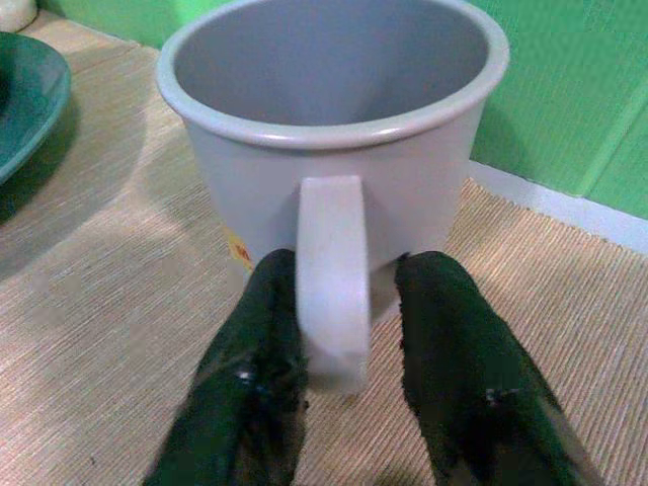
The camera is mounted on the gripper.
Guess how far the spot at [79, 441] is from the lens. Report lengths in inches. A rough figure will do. 5 in
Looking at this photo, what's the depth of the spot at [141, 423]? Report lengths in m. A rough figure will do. 0.12 m
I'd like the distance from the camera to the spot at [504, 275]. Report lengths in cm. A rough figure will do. 15 cm
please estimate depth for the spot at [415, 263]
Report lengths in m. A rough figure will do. 0.08 m
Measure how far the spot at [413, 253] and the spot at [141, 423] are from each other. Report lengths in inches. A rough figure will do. 4 in
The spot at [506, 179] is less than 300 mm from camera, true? yes
